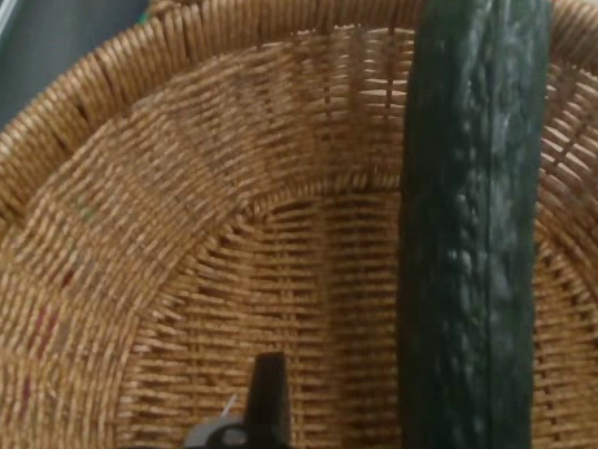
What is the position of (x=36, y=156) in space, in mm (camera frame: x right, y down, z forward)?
(-82, -21, 251)

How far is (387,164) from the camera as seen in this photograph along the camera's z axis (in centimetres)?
28.8

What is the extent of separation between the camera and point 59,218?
0.26 m

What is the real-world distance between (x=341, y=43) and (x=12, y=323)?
5.62 inches

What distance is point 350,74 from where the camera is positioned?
0.28 m

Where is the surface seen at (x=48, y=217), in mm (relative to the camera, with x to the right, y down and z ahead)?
(-82, -2, 259)

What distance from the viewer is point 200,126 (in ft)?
0.91

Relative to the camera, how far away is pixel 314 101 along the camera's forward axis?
28.2 cm

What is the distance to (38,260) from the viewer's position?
0.845 feet

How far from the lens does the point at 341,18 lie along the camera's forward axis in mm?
267

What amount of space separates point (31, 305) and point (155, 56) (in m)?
0.09

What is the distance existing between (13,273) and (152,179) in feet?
0.18

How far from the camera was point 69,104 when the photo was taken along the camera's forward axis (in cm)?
25.1

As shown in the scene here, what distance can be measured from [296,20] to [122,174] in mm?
79

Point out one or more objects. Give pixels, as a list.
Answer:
- cucumber (476, 186)
- basket (92, 317)
